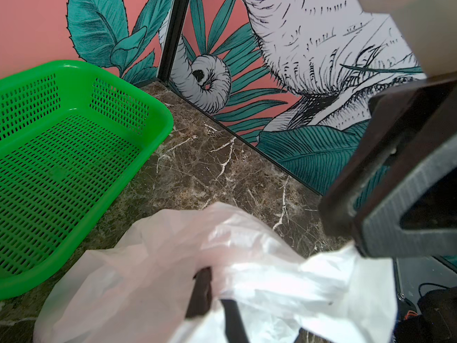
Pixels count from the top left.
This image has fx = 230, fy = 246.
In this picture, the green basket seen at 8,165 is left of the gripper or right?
Left.
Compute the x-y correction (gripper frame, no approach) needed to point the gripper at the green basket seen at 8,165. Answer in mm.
330 millimeters to the left / 115 millimeters down.
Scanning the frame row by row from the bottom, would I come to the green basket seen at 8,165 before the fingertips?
No.
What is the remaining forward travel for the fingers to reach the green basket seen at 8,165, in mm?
270 millimeters.
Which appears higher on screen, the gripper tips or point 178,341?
The gripper tips.
